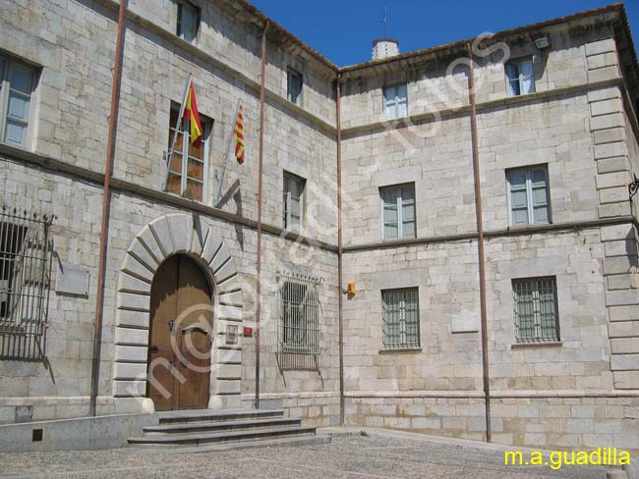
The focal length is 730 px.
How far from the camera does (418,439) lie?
42.0ft

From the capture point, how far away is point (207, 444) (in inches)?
400

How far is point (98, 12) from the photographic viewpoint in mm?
11492

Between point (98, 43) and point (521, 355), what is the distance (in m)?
9.34

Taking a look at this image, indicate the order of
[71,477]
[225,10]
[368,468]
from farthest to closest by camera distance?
[225,10] → [368,468] → [71,477]

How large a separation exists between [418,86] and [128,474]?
11.3m

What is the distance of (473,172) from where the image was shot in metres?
15.2

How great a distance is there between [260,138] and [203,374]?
4763 millimetres

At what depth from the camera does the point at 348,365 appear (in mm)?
15750

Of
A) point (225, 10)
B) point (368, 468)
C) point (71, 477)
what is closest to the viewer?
point (71, 477)

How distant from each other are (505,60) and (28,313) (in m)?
10.6

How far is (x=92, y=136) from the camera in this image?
11.1 m

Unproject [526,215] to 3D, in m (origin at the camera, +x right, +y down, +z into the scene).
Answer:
(4.13, -0.48, 14.62)

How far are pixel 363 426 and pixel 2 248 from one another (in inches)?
332

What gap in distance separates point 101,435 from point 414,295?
7.54 meters

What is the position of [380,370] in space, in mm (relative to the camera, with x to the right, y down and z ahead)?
(1288, 2751, 15367)

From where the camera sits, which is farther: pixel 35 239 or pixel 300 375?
pixel 300 375

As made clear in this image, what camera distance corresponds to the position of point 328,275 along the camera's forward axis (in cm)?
1598

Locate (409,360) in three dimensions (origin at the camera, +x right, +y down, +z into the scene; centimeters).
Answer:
(185, 249, 1505)

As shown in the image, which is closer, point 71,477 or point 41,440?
point 71,477

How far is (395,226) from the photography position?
16016 mm

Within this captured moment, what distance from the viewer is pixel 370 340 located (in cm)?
1562

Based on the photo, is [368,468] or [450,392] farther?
[450,392]
